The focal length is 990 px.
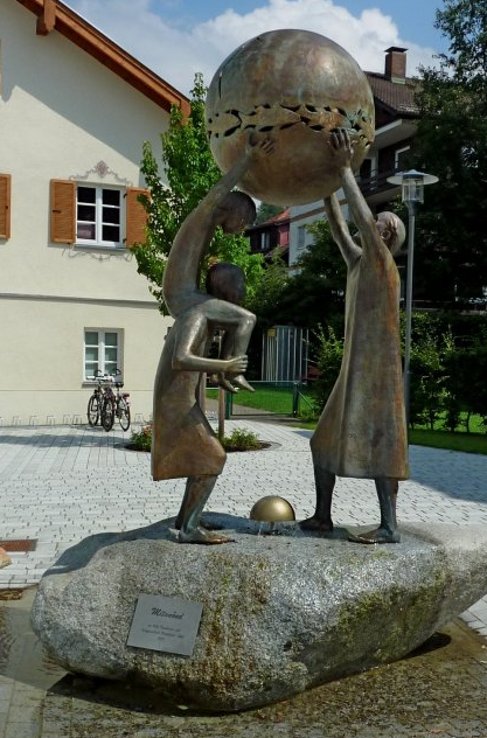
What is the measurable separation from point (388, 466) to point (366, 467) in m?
0.13

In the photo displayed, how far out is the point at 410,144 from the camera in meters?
39.9

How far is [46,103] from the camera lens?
23.0 m

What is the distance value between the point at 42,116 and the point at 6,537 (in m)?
15.4

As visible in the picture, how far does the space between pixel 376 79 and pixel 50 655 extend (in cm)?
4420

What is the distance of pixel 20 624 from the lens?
667cm

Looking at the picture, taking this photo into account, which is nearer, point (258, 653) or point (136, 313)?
point (258, 653)

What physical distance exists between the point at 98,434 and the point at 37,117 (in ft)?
24.9

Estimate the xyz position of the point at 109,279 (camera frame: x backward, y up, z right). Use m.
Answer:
(-23.49, 2.10, -3.16)

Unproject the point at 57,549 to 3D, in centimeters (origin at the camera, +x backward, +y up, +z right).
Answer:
(-917, -167, -172)

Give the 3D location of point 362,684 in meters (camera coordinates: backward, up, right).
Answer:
(-5.46, -1.76, 0.66)

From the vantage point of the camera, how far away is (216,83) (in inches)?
226

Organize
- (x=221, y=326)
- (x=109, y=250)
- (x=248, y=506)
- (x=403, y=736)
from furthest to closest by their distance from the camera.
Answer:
(x=109, y=250)
(x=248, y=506)
(x=221, y=326)
(x=403, y=736)

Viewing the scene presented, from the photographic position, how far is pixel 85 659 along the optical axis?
17.0 feet

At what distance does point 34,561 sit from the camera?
28.2 feet

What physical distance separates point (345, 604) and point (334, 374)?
21.2 meters

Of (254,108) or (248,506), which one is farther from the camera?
(248,506)

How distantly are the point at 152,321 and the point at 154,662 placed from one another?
1911cm

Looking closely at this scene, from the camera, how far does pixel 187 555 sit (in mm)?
5254

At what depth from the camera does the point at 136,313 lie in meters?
23.7

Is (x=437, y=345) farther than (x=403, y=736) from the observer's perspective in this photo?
Yes

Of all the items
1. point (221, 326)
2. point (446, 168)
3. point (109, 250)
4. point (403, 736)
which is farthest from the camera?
point (446, 168)

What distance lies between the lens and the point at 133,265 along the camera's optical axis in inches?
929
